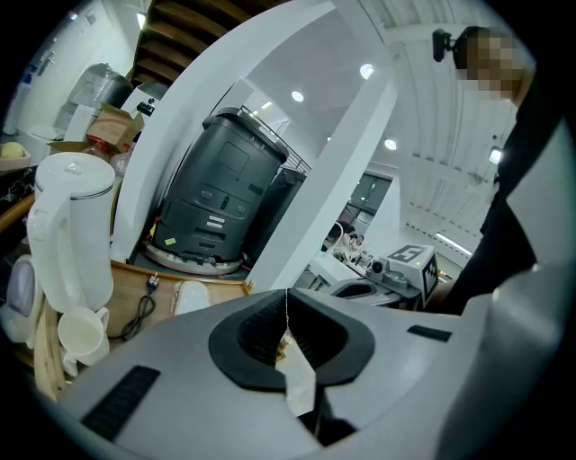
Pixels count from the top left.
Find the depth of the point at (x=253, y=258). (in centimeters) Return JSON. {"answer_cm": 120.8}
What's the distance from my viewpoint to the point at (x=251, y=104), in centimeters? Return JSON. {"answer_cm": 406.5}
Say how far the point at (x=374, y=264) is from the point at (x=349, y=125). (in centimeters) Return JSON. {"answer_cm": 99.4}
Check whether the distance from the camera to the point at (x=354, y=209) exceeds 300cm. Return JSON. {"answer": true}
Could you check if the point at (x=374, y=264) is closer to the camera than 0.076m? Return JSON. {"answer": false}
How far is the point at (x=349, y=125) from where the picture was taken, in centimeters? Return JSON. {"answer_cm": 75.8}
